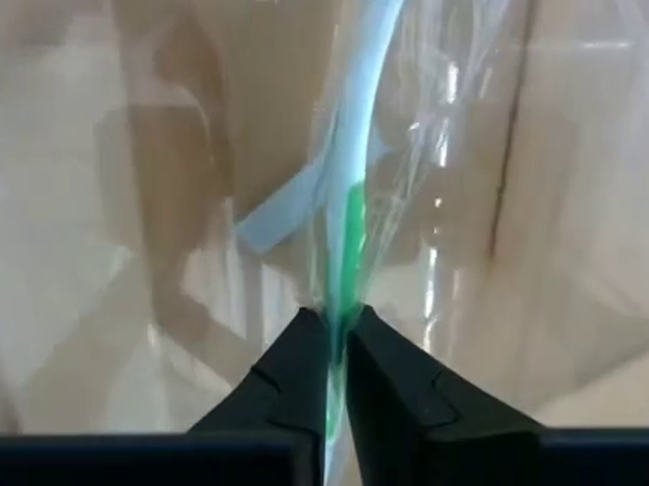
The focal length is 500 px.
For this image, determine the depth of the green-and-white toothbrush at (345, 236).

Around 11 cm.

Roughly how far is the spot at (577, 183) from the green-and-white toothbrush at (345, 236) in the actual scene?

Around 5 cm.

Tell me if the spot at (415, 347) is beyond 4 cm from the camera. (yes/no)

Yes.

At what distance from the camera does the spot at (494, 160) appear?

Around 11 cm.

The spot at (95, 384) is how far from the spot at (186, 267)?

Around 4 cm.

What's the range from the camera to the spot at (577, 183)?

Around 11 cm.

